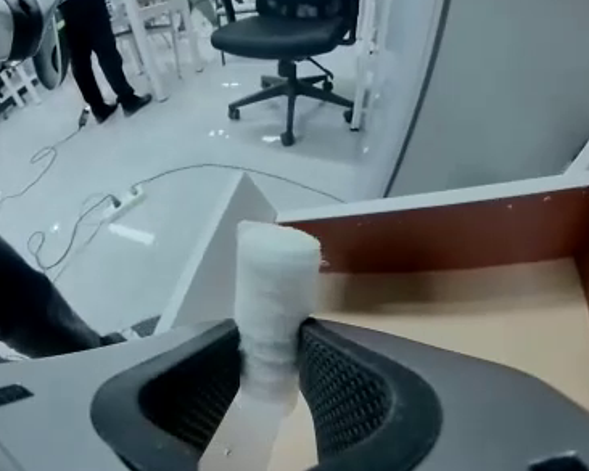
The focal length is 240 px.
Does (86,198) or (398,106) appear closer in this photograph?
(398,106)

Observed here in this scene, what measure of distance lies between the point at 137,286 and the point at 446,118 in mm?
990

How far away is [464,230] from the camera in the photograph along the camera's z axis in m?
0.170

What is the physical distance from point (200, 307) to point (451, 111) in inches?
24.12

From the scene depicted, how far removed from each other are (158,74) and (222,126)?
2.193 feet

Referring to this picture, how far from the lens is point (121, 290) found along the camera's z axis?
692 mm

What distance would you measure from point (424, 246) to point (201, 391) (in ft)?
0.623

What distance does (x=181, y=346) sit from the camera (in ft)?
0.273

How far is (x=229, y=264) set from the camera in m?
0.164

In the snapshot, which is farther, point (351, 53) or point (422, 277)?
point (351, 53)

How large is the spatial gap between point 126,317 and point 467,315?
83.1 centimetres

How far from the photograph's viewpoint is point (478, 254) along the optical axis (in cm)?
19.1

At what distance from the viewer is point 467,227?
0.167 meters

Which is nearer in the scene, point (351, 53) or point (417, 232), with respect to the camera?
point (417, 232)

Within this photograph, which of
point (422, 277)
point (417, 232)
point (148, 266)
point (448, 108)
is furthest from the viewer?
point (148, 266)

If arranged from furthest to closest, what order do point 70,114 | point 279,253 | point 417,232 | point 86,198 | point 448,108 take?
point 70,114 > point 86,198 > point 448,108 > point 417,232 > point 279,253

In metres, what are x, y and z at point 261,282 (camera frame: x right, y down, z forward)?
(-0.013, 0.019, 0.098)

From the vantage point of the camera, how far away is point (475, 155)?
1.764ft

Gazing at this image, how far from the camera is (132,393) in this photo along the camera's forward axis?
53 millimetres

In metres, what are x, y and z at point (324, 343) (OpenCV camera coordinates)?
(0.012, 0.042, 0.094)

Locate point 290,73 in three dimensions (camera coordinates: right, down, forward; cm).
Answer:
(-1.0, -75.5, 98.3)

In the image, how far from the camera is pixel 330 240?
0.716 ft

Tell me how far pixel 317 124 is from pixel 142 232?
3.049ft
